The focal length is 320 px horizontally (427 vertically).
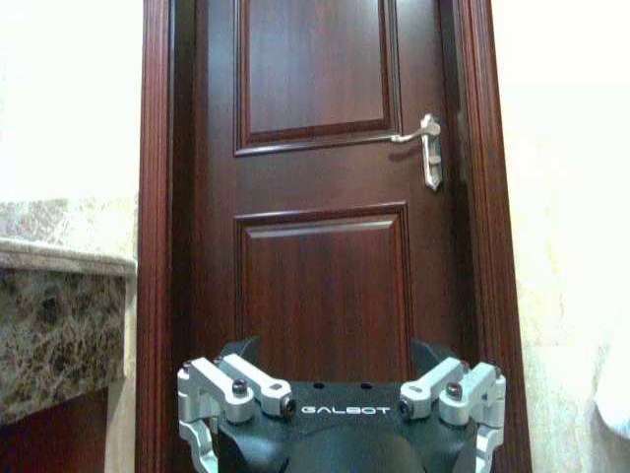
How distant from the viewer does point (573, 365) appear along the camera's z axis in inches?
25.22

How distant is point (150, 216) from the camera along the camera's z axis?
75.6cm

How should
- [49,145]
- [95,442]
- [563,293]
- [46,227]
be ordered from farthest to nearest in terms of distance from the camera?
[49,145]
[46,227]
[95,442]
[563,293]

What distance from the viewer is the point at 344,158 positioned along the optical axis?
0.833 m

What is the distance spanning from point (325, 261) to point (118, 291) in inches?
18.91

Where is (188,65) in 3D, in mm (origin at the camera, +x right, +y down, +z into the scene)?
(-362, -359, 866)

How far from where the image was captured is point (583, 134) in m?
0.679

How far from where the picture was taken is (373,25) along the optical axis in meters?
0.857

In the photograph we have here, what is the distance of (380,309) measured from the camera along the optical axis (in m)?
0.791

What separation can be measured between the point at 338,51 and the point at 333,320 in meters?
0.538

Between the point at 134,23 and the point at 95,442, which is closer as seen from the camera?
the point at 95,442

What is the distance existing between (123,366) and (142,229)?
240 millimetres

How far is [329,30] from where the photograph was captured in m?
0.870

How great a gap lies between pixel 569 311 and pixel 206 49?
3.326 feet

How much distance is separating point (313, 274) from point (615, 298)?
0.640 metres

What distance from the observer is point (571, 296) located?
653 mm

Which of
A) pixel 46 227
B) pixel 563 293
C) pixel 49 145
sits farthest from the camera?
pixel 49 145

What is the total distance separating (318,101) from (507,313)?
589mm

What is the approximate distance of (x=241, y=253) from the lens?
2.762 ft

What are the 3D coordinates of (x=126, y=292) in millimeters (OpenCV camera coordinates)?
(-450, 89, 733)

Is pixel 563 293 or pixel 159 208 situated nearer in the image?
pixel 563 293

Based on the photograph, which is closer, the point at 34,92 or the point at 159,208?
the point at 159,208

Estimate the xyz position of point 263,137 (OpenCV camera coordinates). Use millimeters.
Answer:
(-156, -210, 863)
